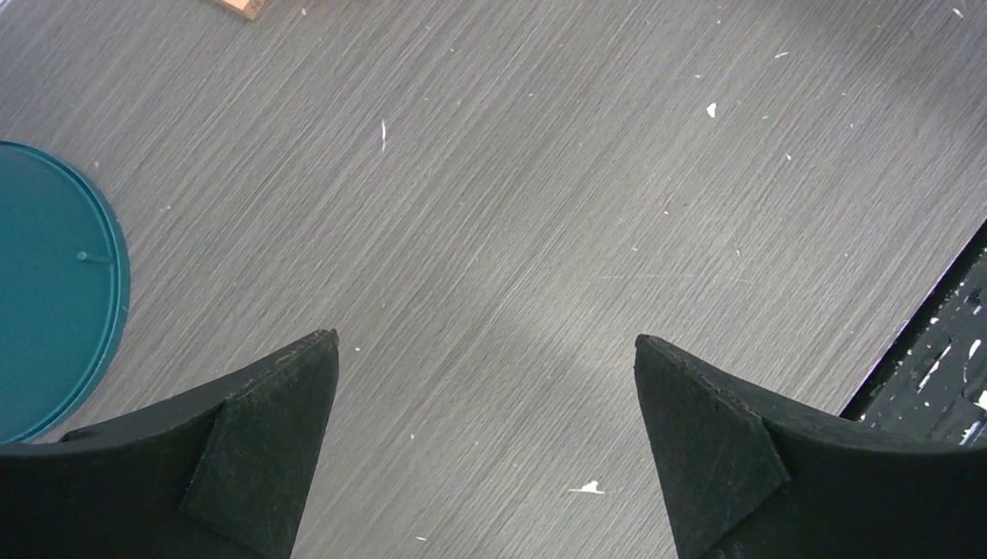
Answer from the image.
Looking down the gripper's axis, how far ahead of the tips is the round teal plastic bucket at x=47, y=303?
Looks like 5.2 in.
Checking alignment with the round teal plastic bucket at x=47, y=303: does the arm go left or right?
The answer is left.
